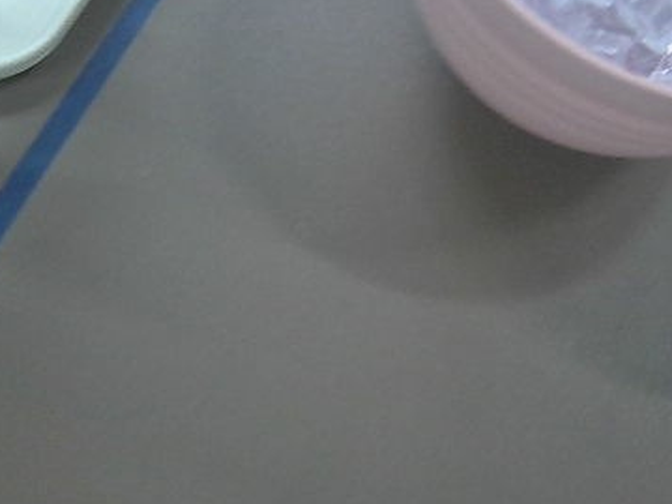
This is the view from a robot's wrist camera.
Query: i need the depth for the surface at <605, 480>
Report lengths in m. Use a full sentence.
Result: From where the picture was taken, the surface at <605, 480> is about 0.308 m away.
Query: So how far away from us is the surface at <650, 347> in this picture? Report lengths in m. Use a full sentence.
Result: From the viewpoint of this photo, the surface at <650, 347> is 0.334 m away.
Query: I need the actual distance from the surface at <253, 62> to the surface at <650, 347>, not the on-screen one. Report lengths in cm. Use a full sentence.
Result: The surface at <650, 347> lies at a distance from the surface at <253, 62> of about 19.2 cm.
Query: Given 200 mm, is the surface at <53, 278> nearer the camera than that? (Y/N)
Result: N
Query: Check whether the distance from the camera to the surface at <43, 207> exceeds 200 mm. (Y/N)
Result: Y
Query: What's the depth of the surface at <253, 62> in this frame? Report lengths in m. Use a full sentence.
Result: Measured from the camera, the surface at <253, 62> is 0.349 m away.
